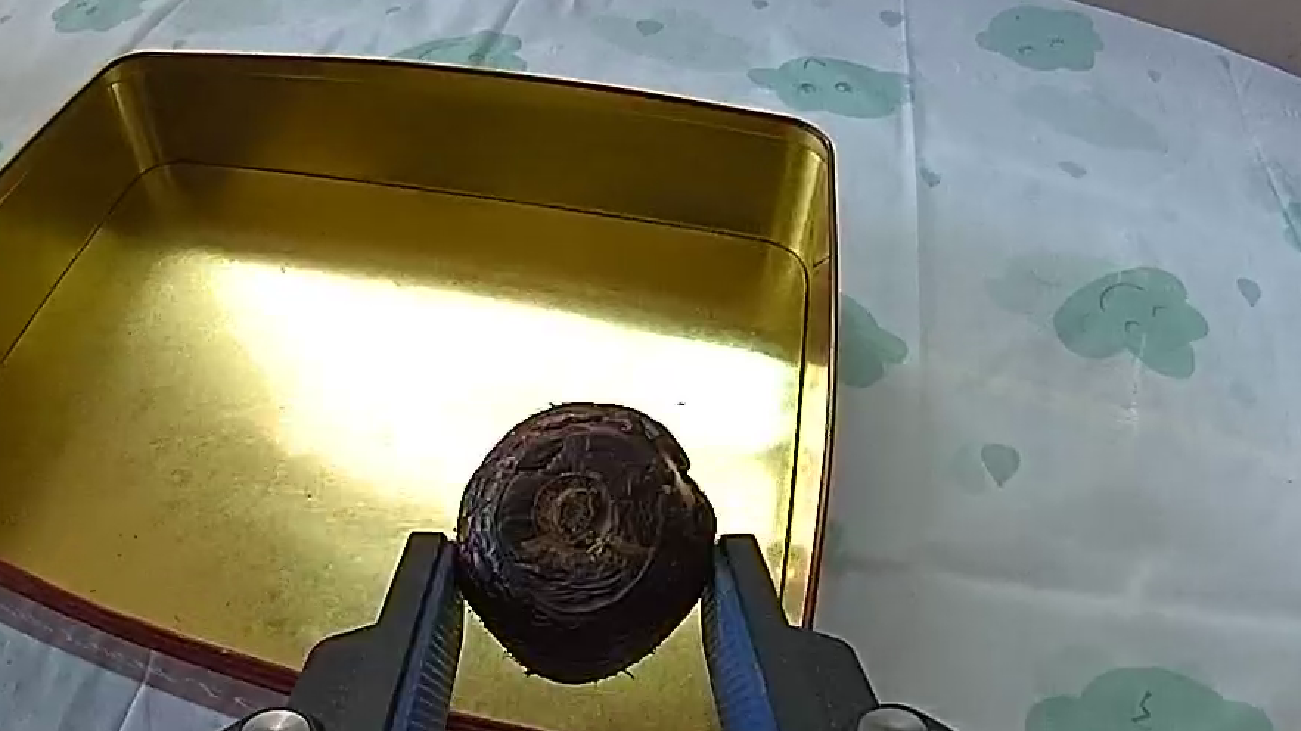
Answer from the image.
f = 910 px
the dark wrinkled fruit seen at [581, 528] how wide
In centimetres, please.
3.2 cm
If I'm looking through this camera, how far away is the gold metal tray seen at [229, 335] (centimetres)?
25.4 cm
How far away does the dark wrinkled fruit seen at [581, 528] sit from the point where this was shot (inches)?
4.4 in
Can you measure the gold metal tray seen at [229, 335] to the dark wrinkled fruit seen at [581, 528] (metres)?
0.177 m
